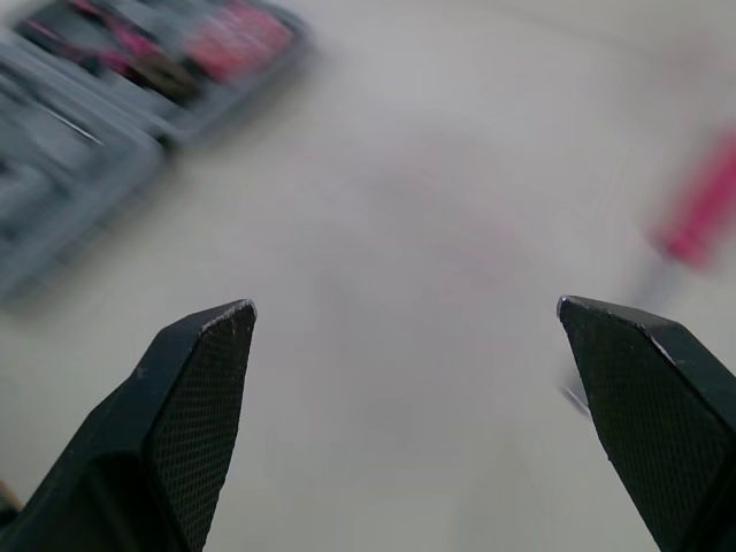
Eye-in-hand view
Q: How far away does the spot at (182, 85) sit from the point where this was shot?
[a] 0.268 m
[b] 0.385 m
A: a
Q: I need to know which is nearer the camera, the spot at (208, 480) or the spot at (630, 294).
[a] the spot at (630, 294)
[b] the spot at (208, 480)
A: b
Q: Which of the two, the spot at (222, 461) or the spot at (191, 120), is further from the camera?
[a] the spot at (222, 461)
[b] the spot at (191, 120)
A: b
